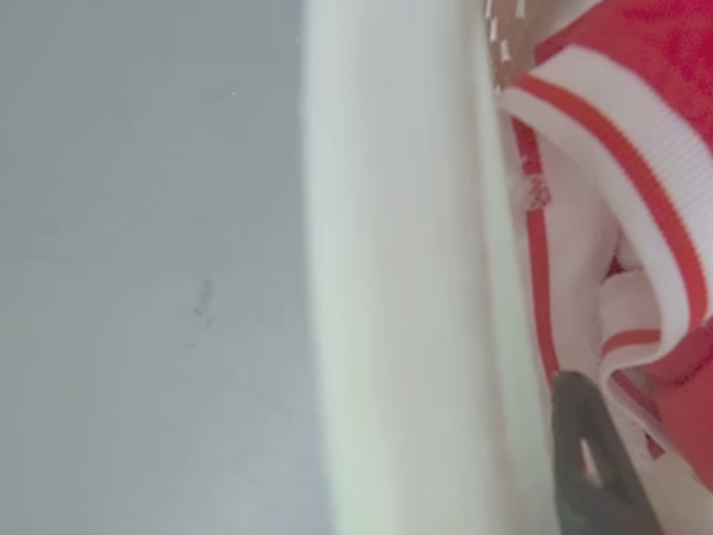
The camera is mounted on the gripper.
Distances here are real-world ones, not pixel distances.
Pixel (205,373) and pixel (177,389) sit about 1.9 centimetres from each other.
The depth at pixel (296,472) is 42.9 centimetres.
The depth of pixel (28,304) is 46.1 centimetres.
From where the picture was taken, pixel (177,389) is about 43.9 centimetres away.
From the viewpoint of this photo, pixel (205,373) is 43.5 centimetres away.
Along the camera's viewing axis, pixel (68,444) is 45.7 centimetres out.
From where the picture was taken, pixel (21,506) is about 46.5 centimetres away.
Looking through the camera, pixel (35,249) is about 46.0 centimetres away.
